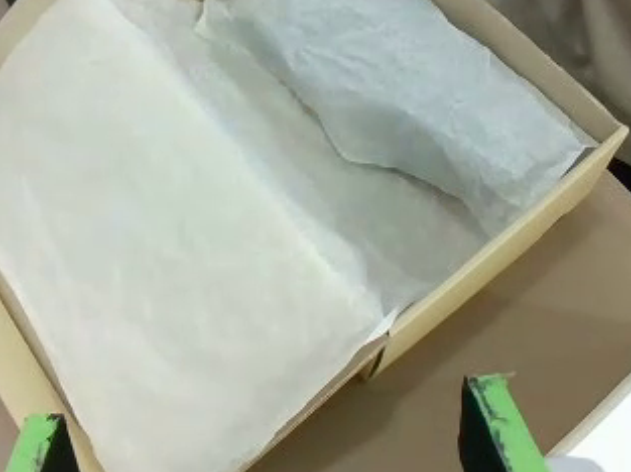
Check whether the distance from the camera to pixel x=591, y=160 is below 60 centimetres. Yes
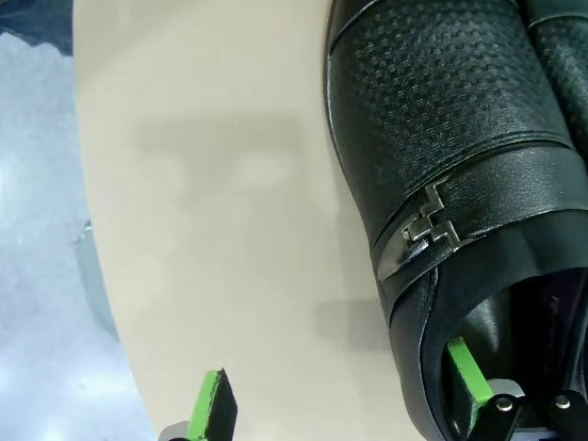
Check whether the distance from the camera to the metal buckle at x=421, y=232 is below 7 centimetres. No
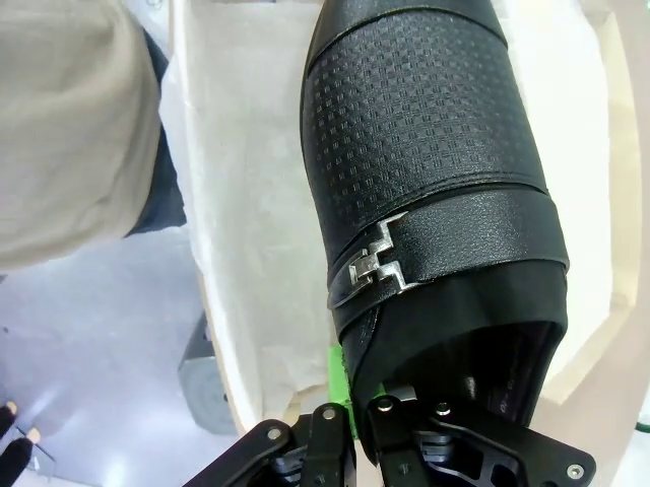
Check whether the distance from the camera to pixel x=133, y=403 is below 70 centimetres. No
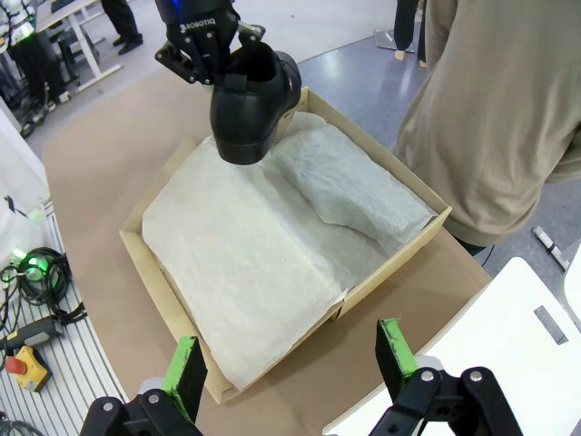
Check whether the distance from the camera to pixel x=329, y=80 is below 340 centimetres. Yes
